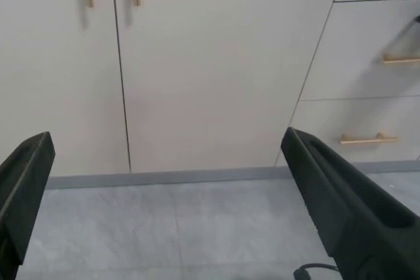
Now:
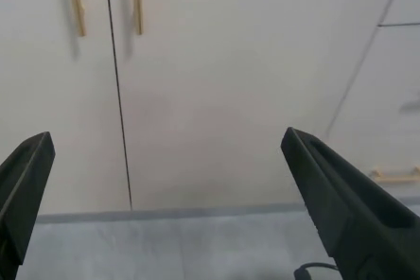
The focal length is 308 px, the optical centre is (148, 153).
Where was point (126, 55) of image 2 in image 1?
[126, 25]
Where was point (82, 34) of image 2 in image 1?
[91, 5]
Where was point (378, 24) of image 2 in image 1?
[334, 0]
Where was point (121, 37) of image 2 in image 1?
[122, 9]
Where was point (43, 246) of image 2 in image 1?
[50, 208]
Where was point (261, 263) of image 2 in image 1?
[246, 221]
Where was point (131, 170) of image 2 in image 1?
[129, 132]
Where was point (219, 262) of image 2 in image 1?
[209, 220]
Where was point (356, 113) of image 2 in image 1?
[321, 80]
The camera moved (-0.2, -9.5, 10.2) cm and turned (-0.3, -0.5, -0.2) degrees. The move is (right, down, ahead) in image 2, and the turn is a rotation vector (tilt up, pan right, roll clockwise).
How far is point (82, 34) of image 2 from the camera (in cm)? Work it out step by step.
In image 1: (91, 5)
Lens distortion: small
Without the rotation = (91, 5) rotated by (0.3, 0.5, 0.2) degrees = (94, 3)
Disparity in y = 3 - 34 = -31 px
Pixels from centre = 3 - 153 = -150 px
Depth = (focal length * move down - pixels from centre * move ahead) / disparity = (308 * (-9.5) - (-150) * 10.2) / (-31) = (-2926 - (-1530)) / (-31) = -1396 / (-31) = 45.0 cm
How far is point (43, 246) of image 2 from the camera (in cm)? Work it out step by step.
In image 1: (50, 208)
Lens distortion: small
Without the rotation = (50, 208) rotated by (0.3, 0.5, 0.2) degrees = (53, 206)
Disparity in y = 206 - 246 = -40 px
Pixels from centre = 206 - 153 = 53 px
Depth = (focal length * move down - pixels from centre * move ahead) / disparity = (308 * (-9.5) - 53 * 10.2) / (-40) = (-2926 - 540.6) / (-40) = -3466.6 / (-40) = 86.7 cm
